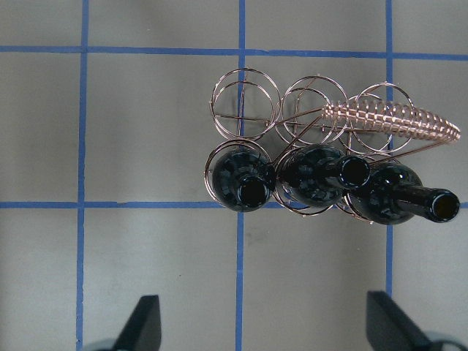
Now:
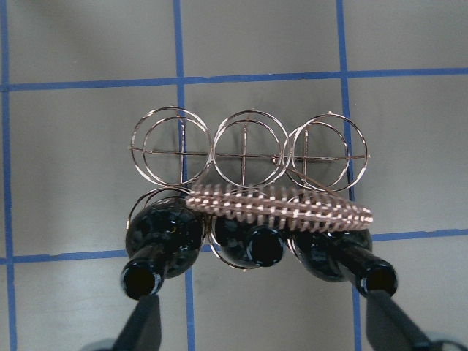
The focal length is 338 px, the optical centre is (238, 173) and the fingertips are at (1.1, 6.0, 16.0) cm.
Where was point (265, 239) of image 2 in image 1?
[354, 164]
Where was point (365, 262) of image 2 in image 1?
[428, 192]
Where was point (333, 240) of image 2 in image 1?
[391, 185]
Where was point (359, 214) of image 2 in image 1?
[450, 128]
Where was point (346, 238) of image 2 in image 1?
[402, 182]
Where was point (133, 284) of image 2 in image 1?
[248, 195]
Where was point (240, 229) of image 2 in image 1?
[315, 171]
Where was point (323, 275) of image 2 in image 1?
[378, 217]
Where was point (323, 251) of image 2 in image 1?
[379, 197]
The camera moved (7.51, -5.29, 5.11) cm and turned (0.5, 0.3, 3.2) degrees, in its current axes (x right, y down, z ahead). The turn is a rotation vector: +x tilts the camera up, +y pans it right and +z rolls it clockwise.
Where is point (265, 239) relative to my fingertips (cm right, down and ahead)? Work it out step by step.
In image 1: (354, 164)
Lens distortion: small
Without the rotation = (354, 164) rotated by (-0.5, -0.3, -3.2) degrees = (351, 161)
Shift in x = 351 - 265 = 86 px
Pixels from centre = 351 - 238 = 113 px
Depth = (focal length * move right - pixels from centre * move ahead) / shift = (338 * 7.51 - 113 * 5.11) / 86 = (2538.38 - 577.43) / 86 = 1960.95 / 86 = 22.8 cm
Right of the camera = (x - centre x) * depth / focal length = (265 - 238) * 22.8 / 338 = 1.8 cm
Down from the camera = (y - centre y) * depth / focal length = (239 - 173) * 22.8 / 338 = 4.5 cm
Offset = (right, down, depth) - fingertips = (1.8, 4.5, 22.8) - (1.1, 6.0, 16.0) = (0.7, -1.5, 6.8) cm
Between the fingers? no
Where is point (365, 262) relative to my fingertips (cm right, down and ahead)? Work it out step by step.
In image 1: (428, 192)
Lens distortion: small
Without the rotation = (428, 192) rotated by (-0.5, -0.3, -3.2) degrees = (427, 184)
Shift in y = 184 - 262 = -78 px
Pixels from centre = 184 - 173 = 11 px
Depth = (focal length * move down - pixels from centre * move ahead) / shift = (338 * (-5.29) - 11 * 5.11) / (-78) = (-1788.02 - 56.21) / (-78) = -1844.23 / (-78) = 23.6 cm
Right of the camera = (x - centre x) * depth / focal length = (365 - 238) * 23.6 / 338 = 8.9 cm
Down from the camera = (y - centre y) * depth / focal length = (262 - 173) * 23.6 / 338 = 6.2 cm
Offset = (right, down, depth) - fingertips = (8.9, 6.2, 23.6) - (1.1, 6.0, 16.0) = (7.8, 0.2, 7.6) cm
Between the fingers? no
